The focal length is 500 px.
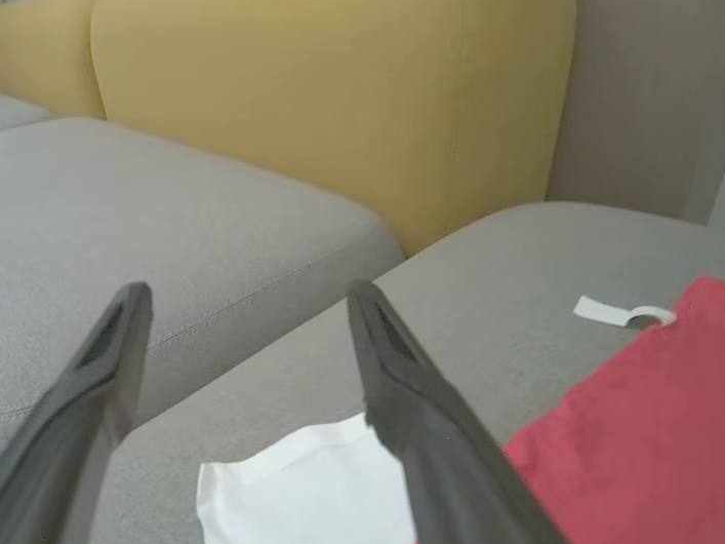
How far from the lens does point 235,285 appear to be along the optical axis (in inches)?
20.56

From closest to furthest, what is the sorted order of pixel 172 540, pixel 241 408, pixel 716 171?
pixel 172 540 < pixel 241 408 < pixel 716 171

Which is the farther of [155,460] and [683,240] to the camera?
[683,240]

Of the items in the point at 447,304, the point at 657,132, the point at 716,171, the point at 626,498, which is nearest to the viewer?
the point at 626,498

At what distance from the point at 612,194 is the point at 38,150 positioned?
3.379 feet

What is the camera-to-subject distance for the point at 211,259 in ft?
1.78

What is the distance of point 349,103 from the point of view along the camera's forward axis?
2.354 ft

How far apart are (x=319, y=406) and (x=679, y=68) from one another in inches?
28.16

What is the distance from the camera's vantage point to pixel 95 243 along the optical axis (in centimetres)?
54.4

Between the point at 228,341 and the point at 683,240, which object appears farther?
the point at 683,240

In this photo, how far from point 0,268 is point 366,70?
527 mm

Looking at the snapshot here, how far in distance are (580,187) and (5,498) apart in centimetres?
94.1

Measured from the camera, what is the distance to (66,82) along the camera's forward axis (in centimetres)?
135.4

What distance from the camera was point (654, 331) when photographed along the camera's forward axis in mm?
388

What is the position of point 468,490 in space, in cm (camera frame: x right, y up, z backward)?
(1.3, -2.8, -6.9)

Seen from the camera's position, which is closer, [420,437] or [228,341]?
[420,437]

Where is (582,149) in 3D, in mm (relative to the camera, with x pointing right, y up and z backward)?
(339, 194, -871)

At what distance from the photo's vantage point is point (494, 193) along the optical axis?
2.457ft

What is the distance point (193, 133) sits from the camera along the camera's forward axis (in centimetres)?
101.3

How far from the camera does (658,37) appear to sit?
0.76 m

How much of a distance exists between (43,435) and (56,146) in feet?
3.48

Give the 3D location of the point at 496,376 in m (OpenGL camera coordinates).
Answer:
(0.085, -0.068, -0.356)

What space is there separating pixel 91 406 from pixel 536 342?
360 millimetres
